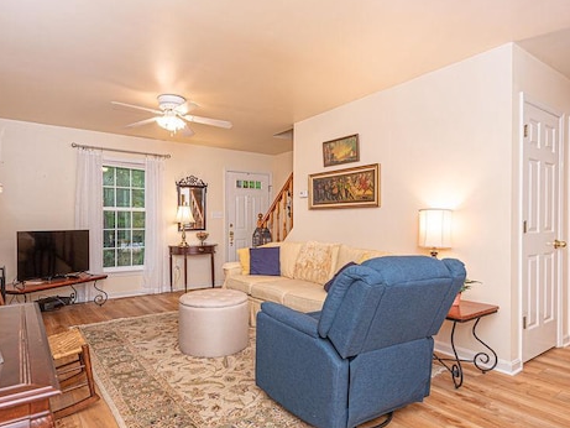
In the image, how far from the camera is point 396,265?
182 centimetres

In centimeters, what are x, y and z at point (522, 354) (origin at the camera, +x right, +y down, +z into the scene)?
(189, 113, 300)

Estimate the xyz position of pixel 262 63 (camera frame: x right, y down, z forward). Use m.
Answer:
(-0.19, -1.27, 3.21)

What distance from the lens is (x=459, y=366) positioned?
8.67 ft

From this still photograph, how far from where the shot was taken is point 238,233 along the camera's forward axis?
6861 mm

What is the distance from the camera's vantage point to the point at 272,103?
425 centimetres

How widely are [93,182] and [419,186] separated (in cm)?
439

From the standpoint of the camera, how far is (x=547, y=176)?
10.9ft

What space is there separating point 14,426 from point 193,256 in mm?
5570

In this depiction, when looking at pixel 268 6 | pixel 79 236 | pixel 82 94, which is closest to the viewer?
pixel 268 6

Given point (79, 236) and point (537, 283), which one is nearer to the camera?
point (537, 283)

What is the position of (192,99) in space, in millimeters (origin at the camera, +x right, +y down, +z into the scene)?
(-1013, -1238, 4069)

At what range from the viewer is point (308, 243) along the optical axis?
4462 millimetres

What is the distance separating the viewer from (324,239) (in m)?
4.63

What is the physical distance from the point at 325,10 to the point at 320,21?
0.44ft

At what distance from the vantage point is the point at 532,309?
10.3 ft

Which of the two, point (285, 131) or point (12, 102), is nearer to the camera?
point (12, 102)

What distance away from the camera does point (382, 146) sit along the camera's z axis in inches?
155

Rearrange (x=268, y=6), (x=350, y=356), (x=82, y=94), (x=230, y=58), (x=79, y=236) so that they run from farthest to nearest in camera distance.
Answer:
1. (x=79, y=236)
2. (x=82, y=94)
3. (x=230, y=58)
4. (x=268, y=6)
5. (x=350, y=356)

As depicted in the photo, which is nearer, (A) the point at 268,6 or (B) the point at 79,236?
(A) the point at 268,6

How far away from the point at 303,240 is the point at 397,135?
1835 millimetres

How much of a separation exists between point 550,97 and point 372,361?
296cm

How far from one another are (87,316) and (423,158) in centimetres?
421
